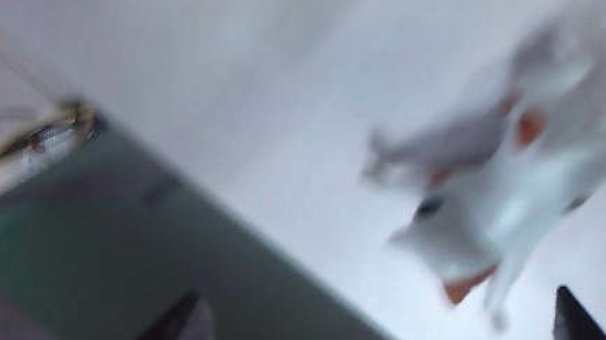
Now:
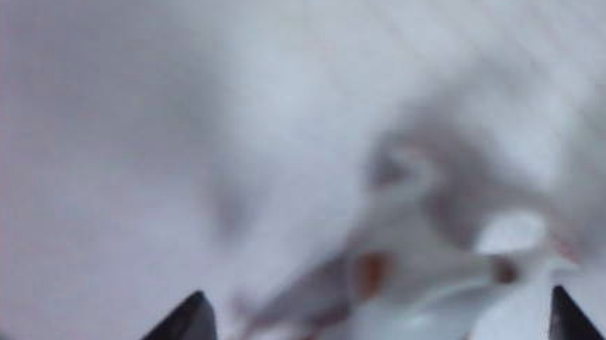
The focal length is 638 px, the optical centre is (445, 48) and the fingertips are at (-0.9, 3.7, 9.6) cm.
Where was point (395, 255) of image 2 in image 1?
[549, 117]
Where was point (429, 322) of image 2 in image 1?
[567, 176]
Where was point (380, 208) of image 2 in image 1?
[534, 78]
